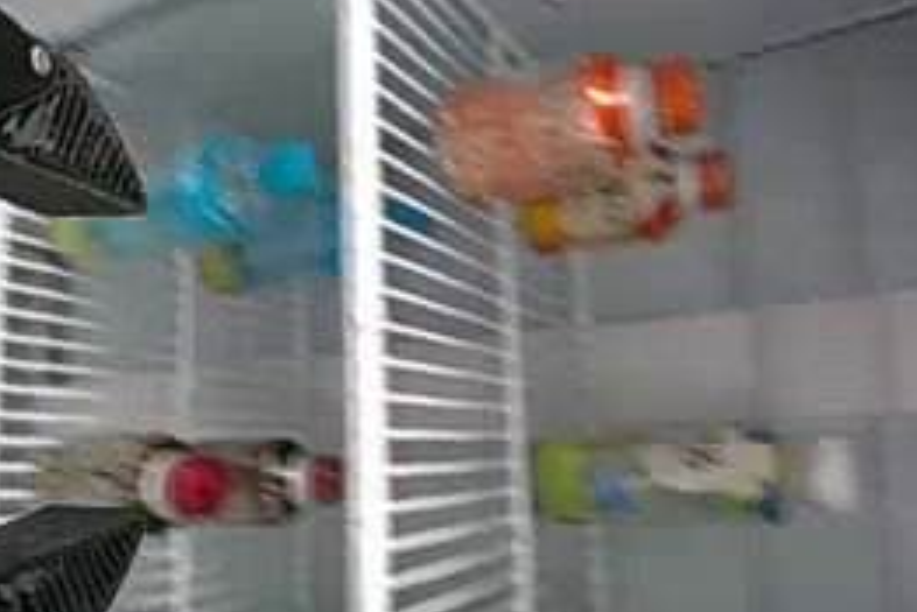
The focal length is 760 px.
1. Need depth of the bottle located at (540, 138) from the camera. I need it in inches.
15.0 in.
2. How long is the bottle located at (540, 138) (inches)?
5.2 in.
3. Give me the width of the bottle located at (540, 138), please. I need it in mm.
58 mm.
